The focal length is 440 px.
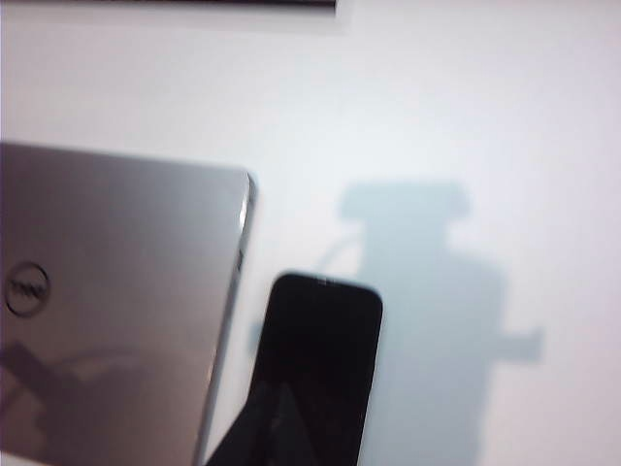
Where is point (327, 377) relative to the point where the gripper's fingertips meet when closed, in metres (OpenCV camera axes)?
(0.016, 0.059, 0.196)

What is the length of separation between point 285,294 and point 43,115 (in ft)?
0.91

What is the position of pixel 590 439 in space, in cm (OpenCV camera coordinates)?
(16.7, 12.7, 26.9)

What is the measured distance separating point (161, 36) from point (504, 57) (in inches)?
10.91

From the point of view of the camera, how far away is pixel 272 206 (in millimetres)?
336

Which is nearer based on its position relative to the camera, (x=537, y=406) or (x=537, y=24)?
(x=537, y=406)

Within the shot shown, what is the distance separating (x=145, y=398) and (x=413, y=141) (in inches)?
10.41

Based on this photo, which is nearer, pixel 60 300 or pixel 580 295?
pixel 580 295

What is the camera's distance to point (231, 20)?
0.37m

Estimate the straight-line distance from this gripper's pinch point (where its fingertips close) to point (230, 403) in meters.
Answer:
0.24

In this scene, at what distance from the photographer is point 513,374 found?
0.931ft

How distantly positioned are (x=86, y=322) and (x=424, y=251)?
25.2 centimetres

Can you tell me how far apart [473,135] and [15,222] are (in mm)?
362

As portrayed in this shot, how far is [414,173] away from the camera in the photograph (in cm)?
31.8

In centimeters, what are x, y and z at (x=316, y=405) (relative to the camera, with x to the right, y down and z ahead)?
(0.0, 11.4, 29.0)

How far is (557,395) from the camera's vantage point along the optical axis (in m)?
0.28

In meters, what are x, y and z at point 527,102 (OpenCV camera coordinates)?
(0.147, -0.090, 0.309)

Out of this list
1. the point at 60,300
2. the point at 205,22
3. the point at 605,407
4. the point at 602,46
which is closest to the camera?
the point at 605,407

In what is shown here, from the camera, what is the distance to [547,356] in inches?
11.10

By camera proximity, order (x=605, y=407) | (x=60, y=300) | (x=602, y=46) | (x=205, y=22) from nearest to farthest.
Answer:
(x=605, y=407) → (x=602, y=46) → (x=60, y=300) → (x=205, y=22)

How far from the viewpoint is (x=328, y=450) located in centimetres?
28.5

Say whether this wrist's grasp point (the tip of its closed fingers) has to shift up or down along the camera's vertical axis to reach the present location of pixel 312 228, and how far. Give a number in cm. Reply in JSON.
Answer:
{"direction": "up", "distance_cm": 3.9}

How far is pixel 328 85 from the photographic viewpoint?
1.121 feet

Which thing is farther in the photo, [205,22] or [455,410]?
[205,22]

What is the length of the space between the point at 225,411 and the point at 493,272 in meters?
0.21

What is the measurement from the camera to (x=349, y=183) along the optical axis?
12.85 inches

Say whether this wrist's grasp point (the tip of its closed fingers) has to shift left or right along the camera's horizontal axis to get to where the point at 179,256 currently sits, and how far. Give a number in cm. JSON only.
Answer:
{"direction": "left", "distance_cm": 9.1}
